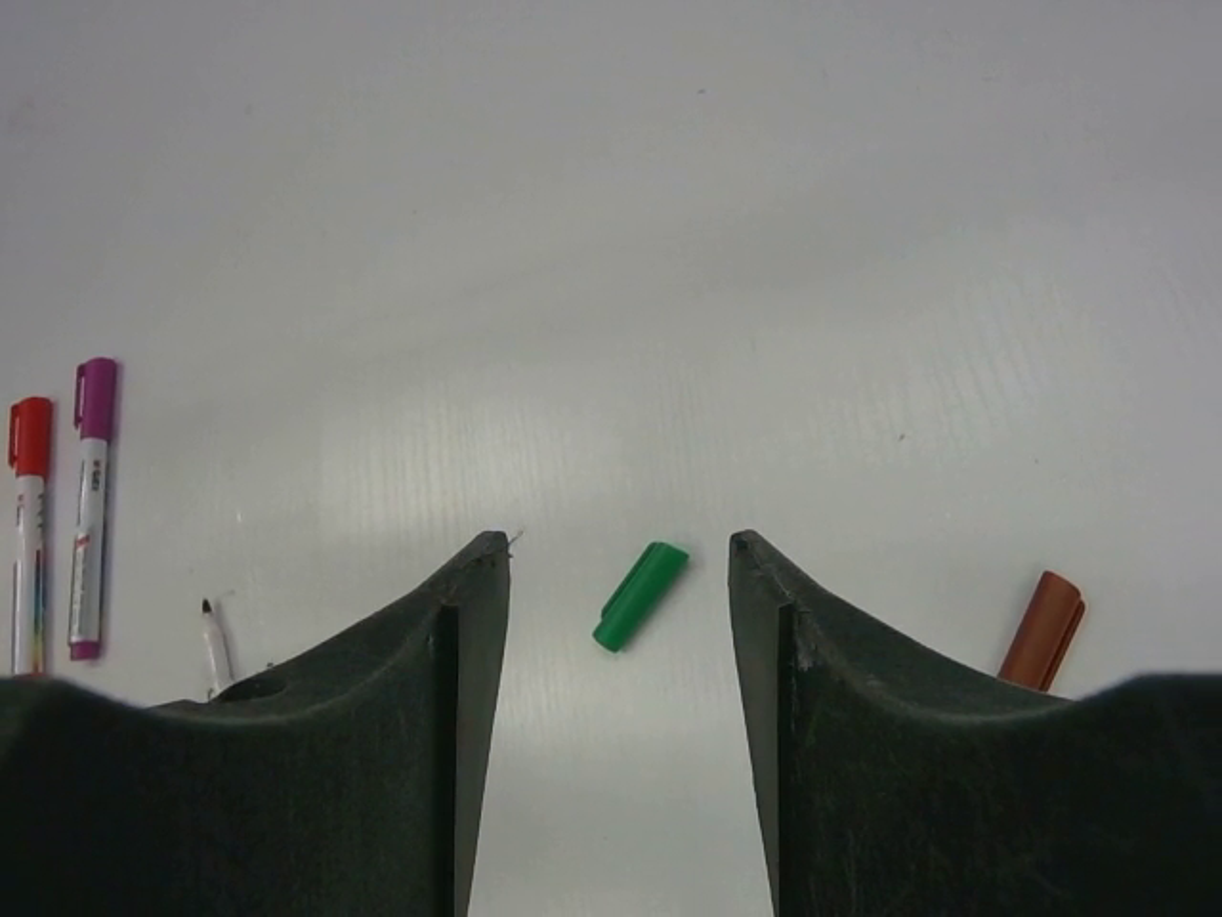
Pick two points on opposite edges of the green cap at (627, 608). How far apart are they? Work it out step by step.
Physical span ≈ 4.1 cm
Endpoints: (601, 645), (673, 546)
Apparent span = sqrt((673 - 601)^2 + (645 - 546)^2) = 122 px
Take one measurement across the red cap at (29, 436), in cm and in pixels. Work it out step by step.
Physical span ≈ 3.8 cm
Endpoints: (28, 474), (32, 397)
Apparent span = sqrt((32 - 28)^2 + (474 - 397)^2) = 77 px
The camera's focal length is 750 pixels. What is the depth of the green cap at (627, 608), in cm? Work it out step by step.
Distance from the camera = focal length * physical span / apparent span = 750 * 4.1 / 122 = 25.2 cm
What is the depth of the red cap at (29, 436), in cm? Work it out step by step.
Distance from the camera = focal length * physical span / apparent span = 750 * 3.8 / 77 = 37.0 cm
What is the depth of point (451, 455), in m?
0.29
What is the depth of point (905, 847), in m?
0.06
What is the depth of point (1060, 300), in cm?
24.2
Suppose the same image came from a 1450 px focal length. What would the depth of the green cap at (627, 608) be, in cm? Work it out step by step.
Distance from the camera = focal length * physical span / apparent span = 1450 * 4.1 / 122 = 48.7 cm
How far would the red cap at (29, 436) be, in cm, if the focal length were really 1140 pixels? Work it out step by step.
Distance from the camera = focal length * physical span / apparent span = 1140 * 3.8 / 77 = 56.3 cm
